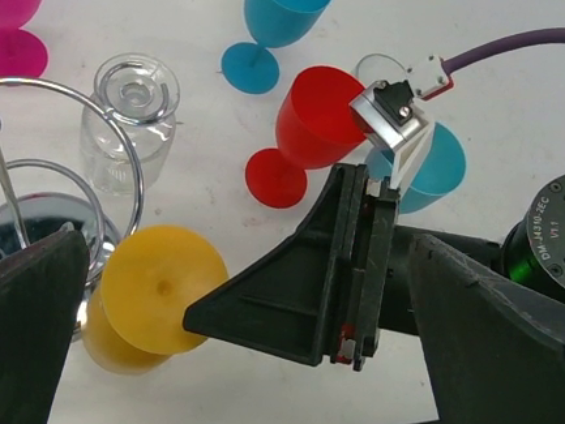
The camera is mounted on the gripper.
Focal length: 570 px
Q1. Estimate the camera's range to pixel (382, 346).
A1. Somewhere near 62.4 cm.

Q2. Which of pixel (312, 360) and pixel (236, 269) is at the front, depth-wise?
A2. Pretty sure it's pixel (312, 360).

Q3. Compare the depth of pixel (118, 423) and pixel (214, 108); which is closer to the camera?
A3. It looks like pixel (118, 423) is nearer.

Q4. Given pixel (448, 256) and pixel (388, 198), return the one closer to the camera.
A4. Pixel (448, 256) is closer to the camera.

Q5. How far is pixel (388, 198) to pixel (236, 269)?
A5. About 34.2 cm apart.

